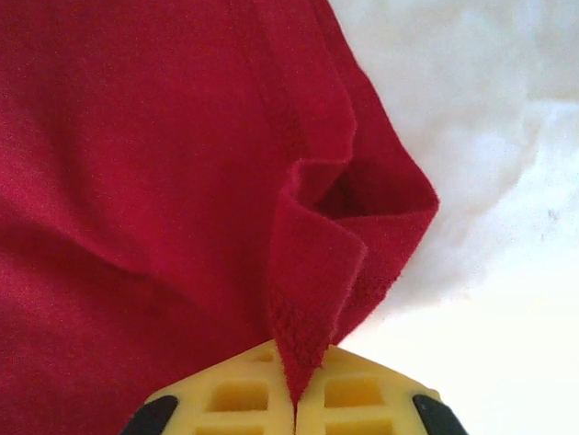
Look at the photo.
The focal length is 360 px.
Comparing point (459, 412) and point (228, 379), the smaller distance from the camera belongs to point (228, 379).
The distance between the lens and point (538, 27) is twelve centimetres.
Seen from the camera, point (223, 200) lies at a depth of twelve centimetres.
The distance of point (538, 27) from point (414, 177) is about six centimetres.
